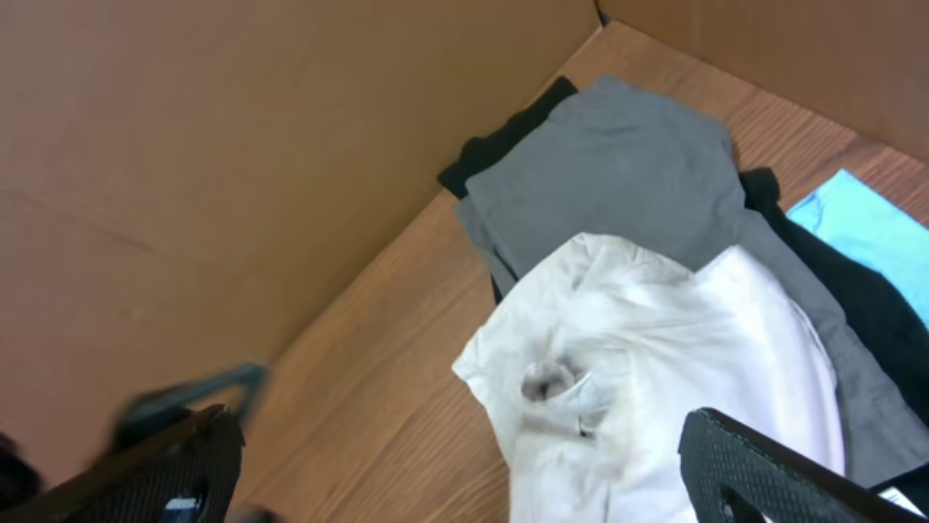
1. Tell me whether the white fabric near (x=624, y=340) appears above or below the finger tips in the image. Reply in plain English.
The white fabric near (x=624, y=340) appears above the finger tips in the image.
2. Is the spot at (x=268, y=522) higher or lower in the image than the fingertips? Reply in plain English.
In the image, the spot at (x=268, y=522) appears lower than the fingertips.
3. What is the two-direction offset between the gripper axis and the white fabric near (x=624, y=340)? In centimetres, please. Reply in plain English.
In the tool frame, pointing the fingers straight at the white fabric near (x=624, y=340) calls for a shift of 16.0 cm to the right and 19.4 cm down.
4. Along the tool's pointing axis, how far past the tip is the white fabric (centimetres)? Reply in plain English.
Measured along the approach axis, the fingertips are short of the white fabric by 31.9 cm.
